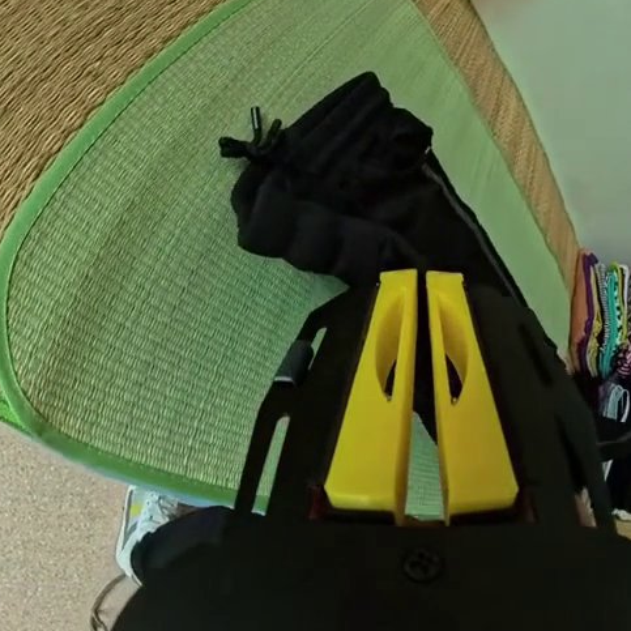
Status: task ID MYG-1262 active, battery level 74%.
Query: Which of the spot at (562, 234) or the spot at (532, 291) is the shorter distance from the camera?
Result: Pretty sure it's the spot at (532, 291).
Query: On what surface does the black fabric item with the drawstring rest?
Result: On the green woven mat
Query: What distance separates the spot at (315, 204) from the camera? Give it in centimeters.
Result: Somewhere near 32.7 cm.
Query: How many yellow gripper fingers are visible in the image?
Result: Two yellow fingers
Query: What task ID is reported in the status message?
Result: The reported task ID is MYG-1262.
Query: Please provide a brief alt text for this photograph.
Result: A gripper with yellow fingers is held over a black drawstring garment on a green woven mat.
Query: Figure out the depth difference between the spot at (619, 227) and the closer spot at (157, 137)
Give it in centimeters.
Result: 70.8 cm.
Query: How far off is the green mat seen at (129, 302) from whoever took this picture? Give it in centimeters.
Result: Roughly 25.4 cm from the viewpoint.
